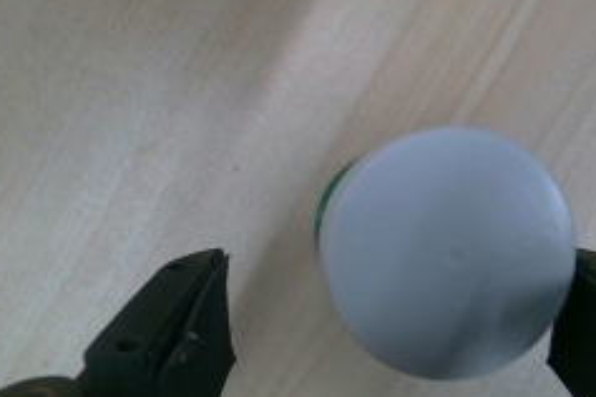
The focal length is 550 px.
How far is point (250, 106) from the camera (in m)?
0.133
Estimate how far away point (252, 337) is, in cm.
14.1
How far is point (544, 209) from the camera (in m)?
0.088
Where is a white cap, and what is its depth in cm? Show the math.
Pixel: (448, 242)
Endpoints: (337, 309), (562, 197)
Size in the image = sqrt((562 - 337)^2 + (309 - 197)^2) = 251 px
Physical size: about 4.1 cm
Distance from the camera = focal length * physical size / size in the image = 550 * 4.1 / 251 = 9.0 cm
